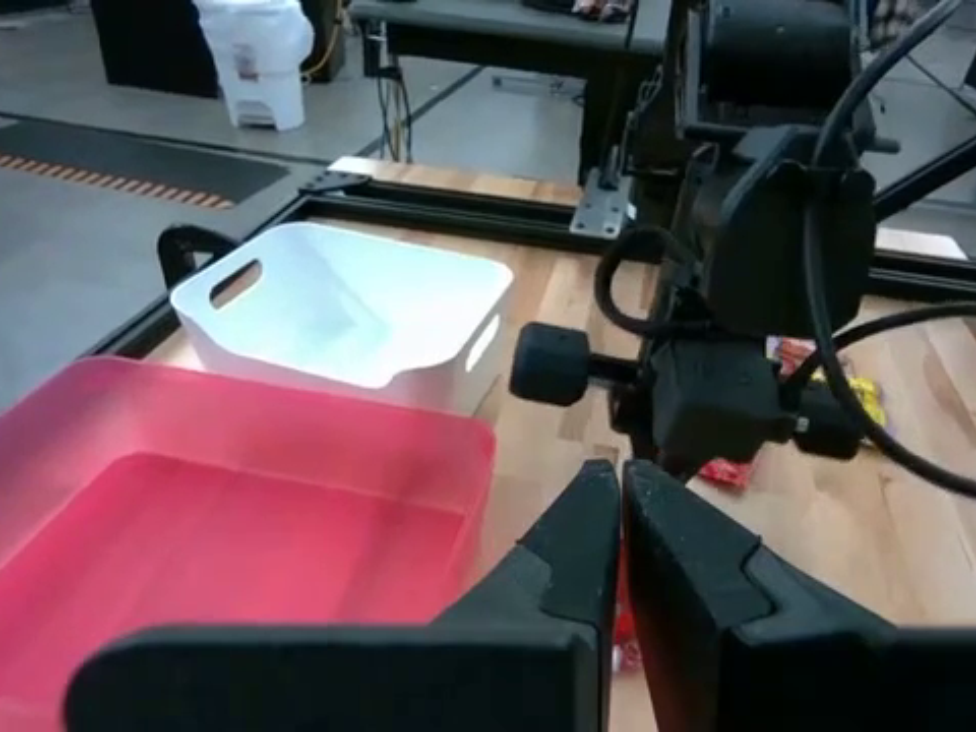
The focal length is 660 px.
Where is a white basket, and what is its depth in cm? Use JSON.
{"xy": [362, 318], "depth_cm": 53.0}
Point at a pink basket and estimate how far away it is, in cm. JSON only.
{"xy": [169, 497], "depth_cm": 38.6}
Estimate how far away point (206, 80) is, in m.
3.70
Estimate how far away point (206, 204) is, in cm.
272.3
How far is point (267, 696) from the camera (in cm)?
3.6
